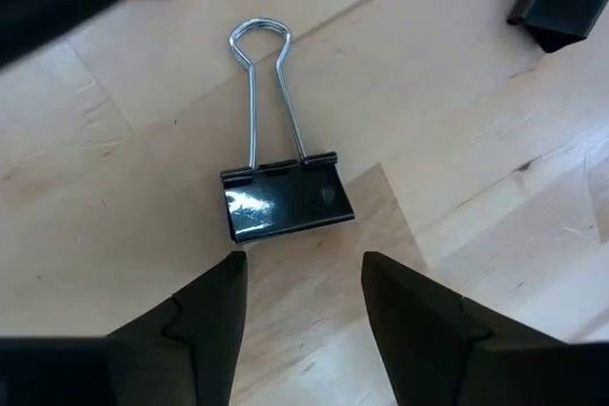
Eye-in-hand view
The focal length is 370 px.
Reaching the small black binder clip seen at x=287, y=203 means the fingers travel 0.3 inches to the left, 0.9 inches up and 0.1 inches back.
